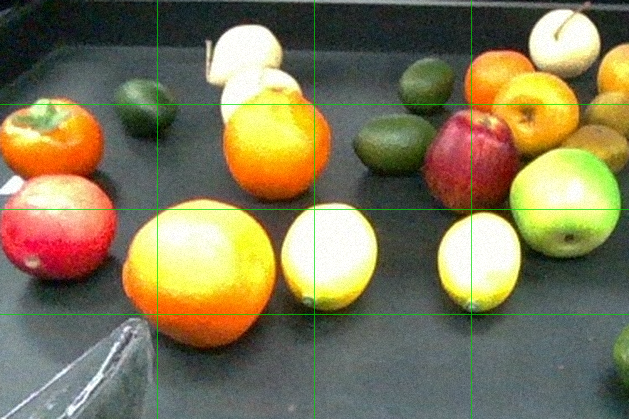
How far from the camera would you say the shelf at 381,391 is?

42.5 centimeters

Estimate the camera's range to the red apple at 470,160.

57.5 centimeters

